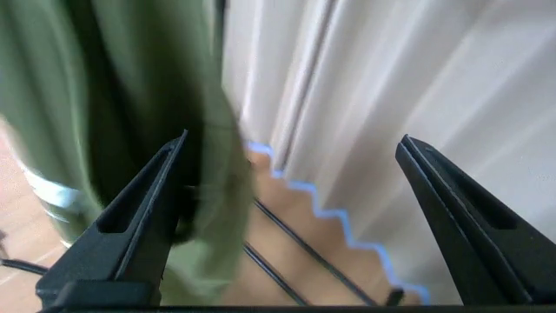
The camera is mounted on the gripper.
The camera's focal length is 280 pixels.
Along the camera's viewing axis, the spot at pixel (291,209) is 1.10 m out.
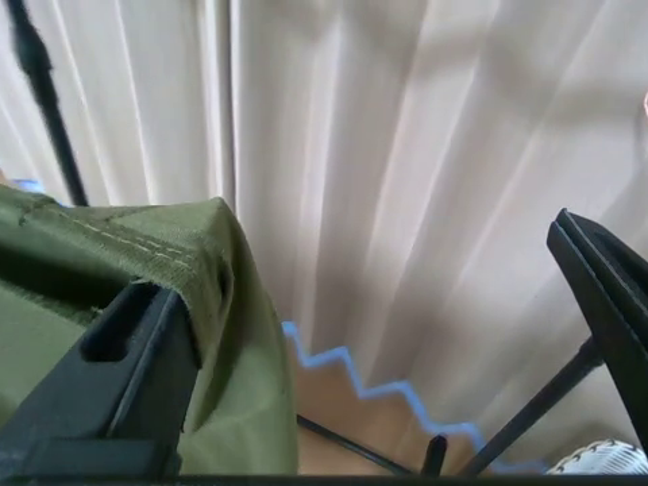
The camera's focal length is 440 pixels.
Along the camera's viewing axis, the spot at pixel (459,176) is 0.60 m out.
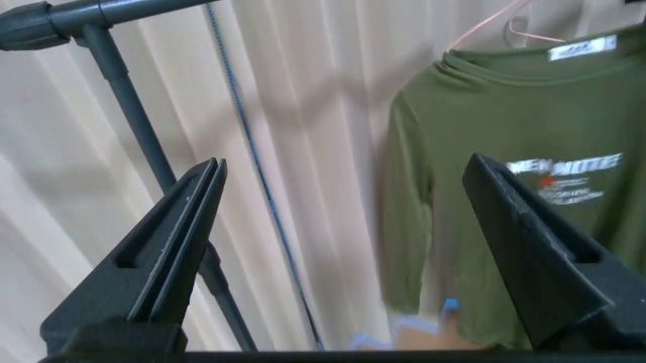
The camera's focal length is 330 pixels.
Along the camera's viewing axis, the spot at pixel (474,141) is 0.45 m out.
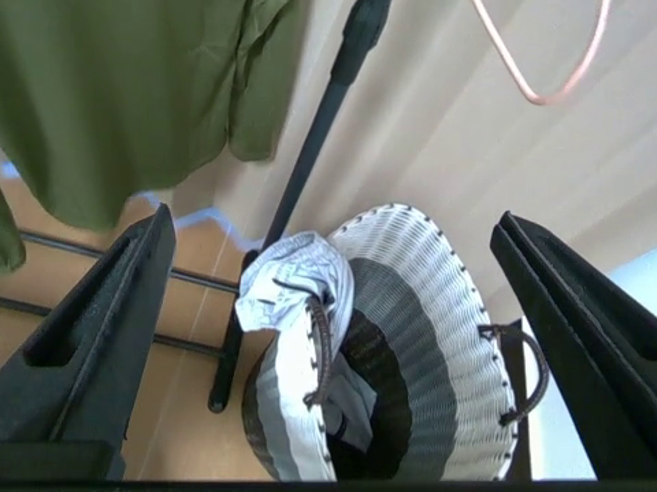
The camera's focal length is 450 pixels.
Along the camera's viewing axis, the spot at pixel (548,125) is 0.75 m out.
